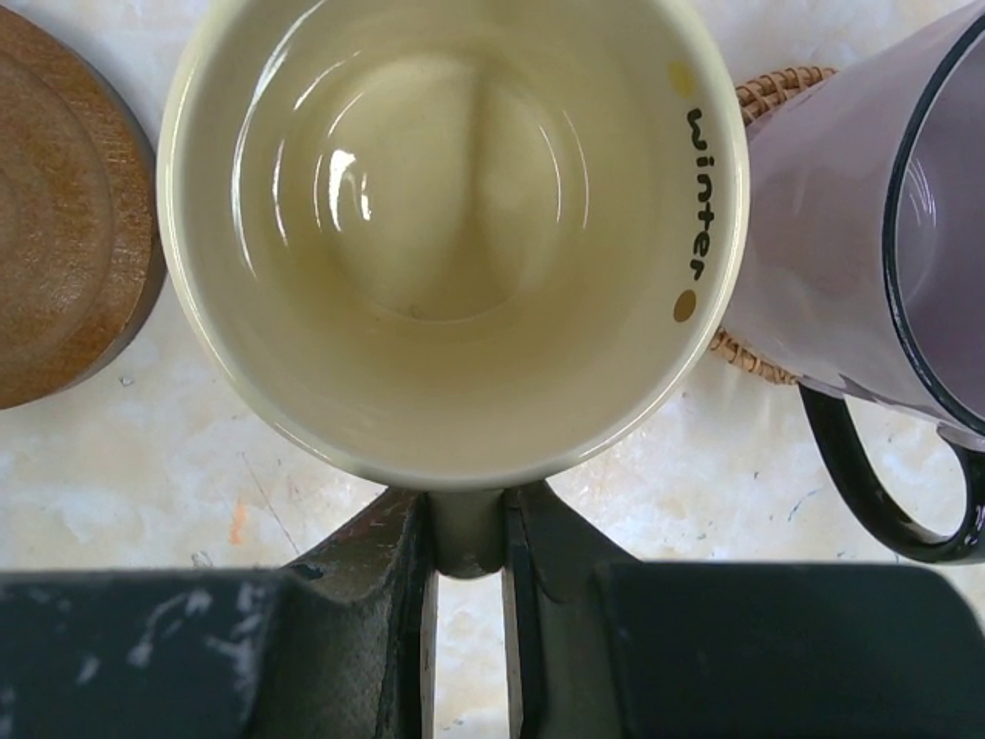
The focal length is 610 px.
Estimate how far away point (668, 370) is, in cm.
9.7
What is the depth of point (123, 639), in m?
0.03
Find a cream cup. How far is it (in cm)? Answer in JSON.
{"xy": [454, 231], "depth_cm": 14.0}
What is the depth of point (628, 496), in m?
0.21
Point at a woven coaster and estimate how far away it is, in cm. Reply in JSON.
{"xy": [771, 94], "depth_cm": 18.4}
